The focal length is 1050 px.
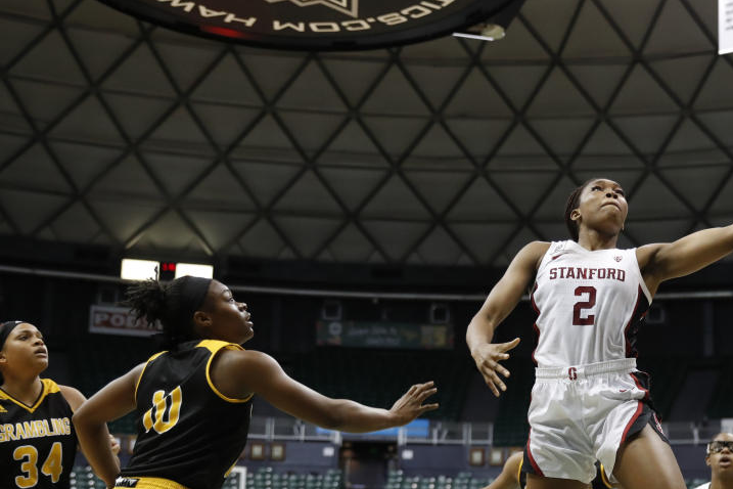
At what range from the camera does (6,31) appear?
89.4 ft

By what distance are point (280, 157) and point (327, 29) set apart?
15.1m

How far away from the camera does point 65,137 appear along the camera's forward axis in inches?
1190

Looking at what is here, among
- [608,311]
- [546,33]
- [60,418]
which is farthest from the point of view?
[546,33]

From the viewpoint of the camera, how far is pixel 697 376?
34.2m

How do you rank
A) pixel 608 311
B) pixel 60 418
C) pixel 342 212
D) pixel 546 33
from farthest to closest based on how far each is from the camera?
pixel 342 212, pixel 546 33, pixel 60 418, pixel 608 311

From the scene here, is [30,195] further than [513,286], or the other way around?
[30,195]

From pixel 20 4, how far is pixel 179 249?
9.47m

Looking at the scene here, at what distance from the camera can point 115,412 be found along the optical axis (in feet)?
15.8

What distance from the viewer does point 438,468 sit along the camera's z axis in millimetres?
31222

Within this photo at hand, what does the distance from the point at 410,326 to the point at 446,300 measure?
5.25ft

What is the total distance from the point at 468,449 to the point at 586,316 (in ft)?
87.6

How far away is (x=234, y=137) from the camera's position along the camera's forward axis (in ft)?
101

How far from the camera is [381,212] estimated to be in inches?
1305

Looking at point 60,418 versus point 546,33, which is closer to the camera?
point 60,418

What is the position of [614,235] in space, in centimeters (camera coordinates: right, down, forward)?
(130, -5, 545)

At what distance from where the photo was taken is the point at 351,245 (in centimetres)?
3446

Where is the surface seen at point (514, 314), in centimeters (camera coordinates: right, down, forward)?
(519, 245, 3654)

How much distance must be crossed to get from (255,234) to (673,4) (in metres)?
14.9

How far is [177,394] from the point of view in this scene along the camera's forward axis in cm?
431

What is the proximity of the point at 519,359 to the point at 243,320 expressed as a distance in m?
31.9

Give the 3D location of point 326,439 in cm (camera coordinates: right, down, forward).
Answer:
(-118, 579, 3120)
